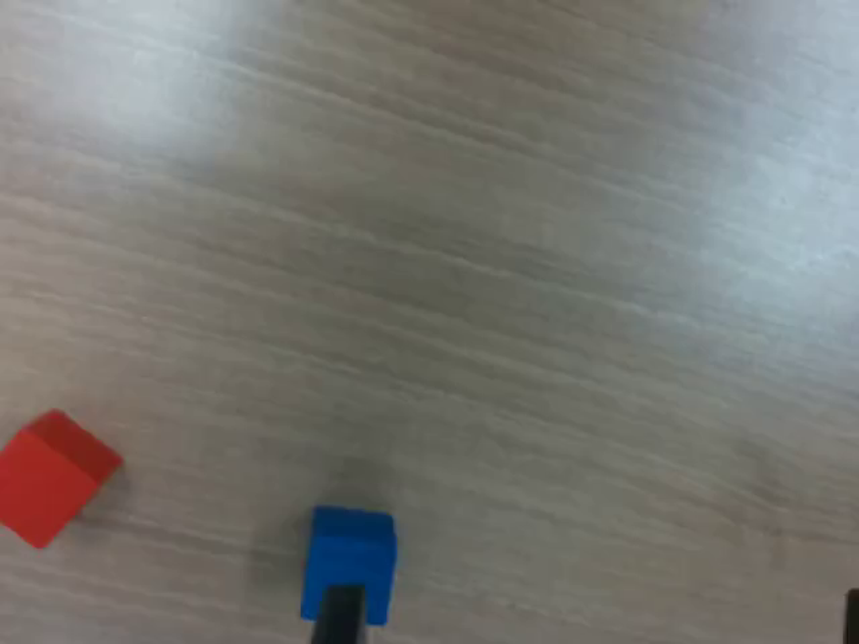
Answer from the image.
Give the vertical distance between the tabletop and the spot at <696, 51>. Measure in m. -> 0.00 meters.
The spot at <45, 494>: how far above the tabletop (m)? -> 0.03 meters.
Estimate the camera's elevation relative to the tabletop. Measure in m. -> 0.25 meters.
